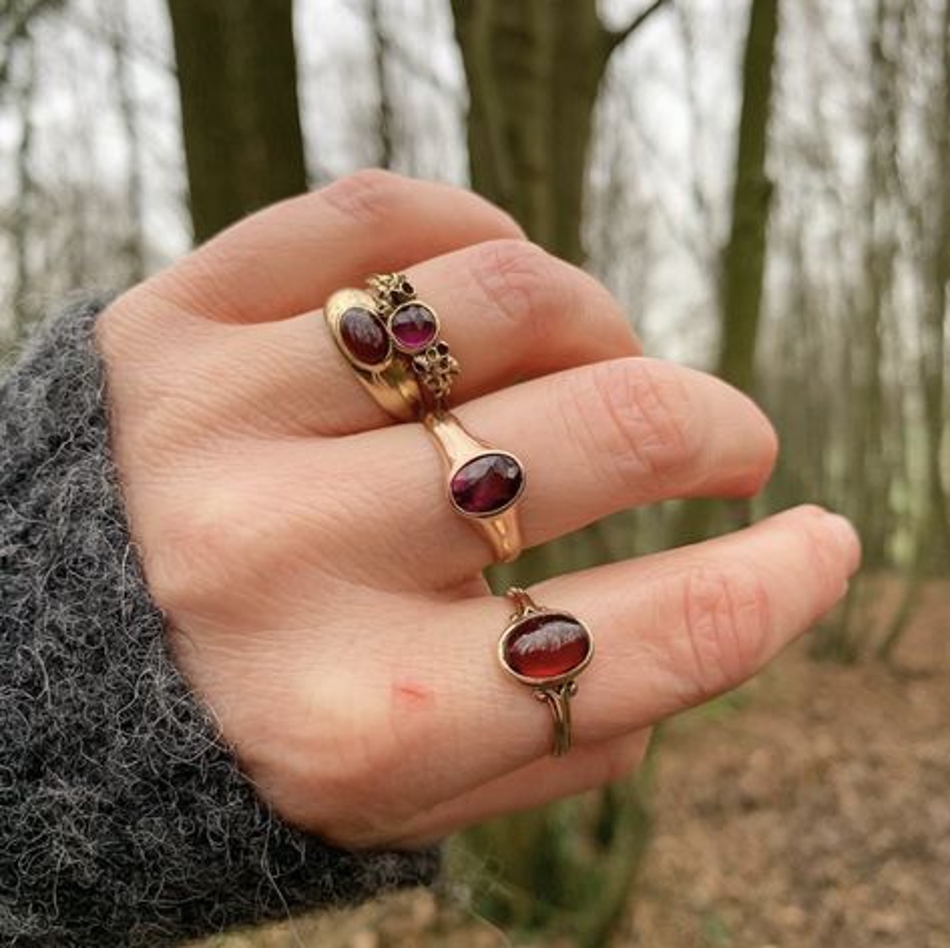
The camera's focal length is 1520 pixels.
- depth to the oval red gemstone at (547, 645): 179 millimeters
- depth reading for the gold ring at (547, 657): 179 millimeters
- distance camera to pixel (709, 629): 187 millimeters
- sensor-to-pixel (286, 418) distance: 195 millimeters
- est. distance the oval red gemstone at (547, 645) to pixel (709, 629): 22 millimeters
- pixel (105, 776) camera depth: 178 millimeters
